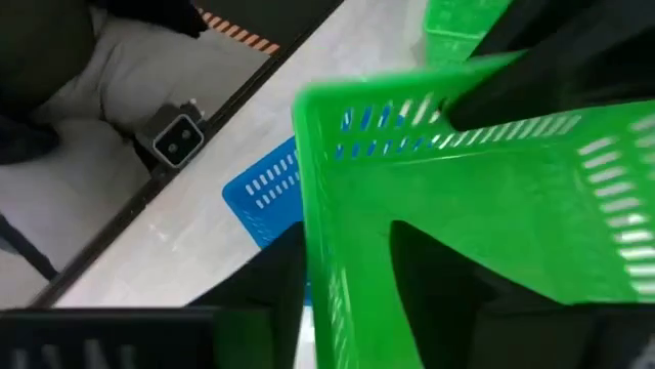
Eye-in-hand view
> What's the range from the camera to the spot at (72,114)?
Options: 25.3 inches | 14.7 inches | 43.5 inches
25.3 inches
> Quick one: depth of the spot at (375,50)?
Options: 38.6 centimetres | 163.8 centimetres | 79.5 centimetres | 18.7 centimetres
38.6 centimetres
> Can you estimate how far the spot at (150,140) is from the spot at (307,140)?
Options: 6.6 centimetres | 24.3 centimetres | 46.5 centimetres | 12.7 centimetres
24.3 centimetres
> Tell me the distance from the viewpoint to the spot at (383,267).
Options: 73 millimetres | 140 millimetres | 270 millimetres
140 millimetres
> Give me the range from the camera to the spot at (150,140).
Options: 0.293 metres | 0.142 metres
0.293 metres
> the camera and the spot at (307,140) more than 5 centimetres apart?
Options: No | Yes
Yes
